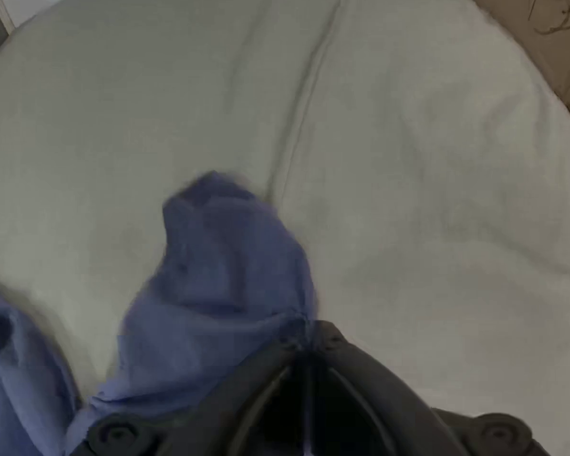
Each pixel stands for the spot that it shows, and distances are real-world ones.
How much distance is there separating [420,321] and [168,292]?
0.143 metres

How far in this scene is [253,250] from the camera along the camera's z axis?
0.479 ft

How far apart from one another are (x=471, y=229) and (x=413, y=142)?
0.254 feet

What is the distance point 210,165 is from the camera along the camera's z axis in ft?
0.572

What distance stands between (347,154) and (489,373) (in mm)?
175

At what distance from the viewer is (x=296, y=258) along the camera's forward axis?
14.6 centimetres

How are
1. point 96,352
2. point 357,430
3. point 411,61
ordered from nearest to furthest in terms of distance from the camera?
1. point 357,430
2. point 96,352
3. point 411,61

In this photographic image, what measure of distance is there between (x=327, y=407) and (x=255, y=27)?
32.7 centimetres

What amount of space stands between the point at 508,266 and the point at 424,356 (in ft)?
0.299

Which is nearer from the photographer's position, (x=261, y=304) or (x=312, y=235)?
(x=261, y=304)

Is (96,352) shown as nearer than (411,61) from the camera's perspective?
Yes

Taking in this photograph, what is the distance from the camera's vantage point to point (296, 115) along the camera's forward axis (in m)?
0.189

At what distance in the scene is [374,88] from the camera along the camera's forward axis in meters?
0.202

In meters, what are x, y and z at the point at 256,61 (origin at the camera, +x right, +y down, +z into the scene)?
(-0.028, -0.150, 0.216)

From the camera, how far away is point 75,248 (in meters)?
0.155

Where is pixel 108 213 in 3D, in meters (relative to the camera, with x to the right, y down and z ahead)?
(-0.123, -0.008, 0.163)

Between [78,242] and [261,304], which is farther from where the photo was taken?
[78,242]

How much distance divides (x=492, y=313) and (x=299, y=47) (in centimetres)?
27.6

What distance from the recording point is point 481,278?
0.144 metres

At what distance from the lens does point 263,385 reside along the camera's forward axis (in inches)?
2.86

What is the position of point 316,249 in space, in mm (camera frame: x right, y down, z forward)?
(17, 12, 153)

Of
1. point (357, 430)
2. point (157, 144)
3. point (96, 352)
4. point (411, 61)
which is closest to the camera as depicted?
point (357, 430)

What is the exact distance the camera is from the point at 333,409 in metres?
0.075
